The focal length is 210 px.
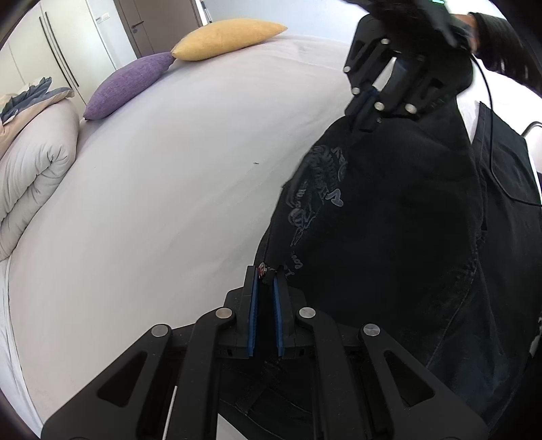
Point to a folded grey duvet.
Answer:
[34, 169]

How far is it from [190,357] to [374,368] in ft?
0.17

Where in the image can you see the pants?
(389, 216)

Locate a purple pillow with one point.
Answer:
(128, 85)

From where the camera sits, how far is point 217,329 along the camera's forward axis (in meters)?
0.06

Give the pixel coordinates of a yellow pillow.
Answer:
[227,37]

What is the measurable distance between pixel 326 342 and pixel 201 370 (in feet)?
0.12

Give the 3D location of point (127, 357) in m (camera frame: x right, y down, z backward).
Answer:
(-0.044, 0.042, -0.044)

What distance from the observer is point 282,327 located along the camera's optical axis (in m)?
0.07

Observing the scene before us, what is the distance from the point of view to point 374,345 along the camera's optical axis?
0.05 metres

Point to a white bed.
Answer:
(163,176)

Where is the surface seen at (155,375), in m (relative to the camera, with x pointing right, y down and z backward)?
(-0.031, 0.043, -0.040)

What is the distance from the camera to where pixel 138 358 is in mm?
46

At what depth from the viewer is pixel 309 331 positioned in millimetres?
65

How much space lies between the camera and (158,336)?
0.181ft

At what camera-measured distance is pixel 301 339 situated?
0.203 ft

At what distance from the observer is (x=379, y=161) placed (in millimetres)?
200
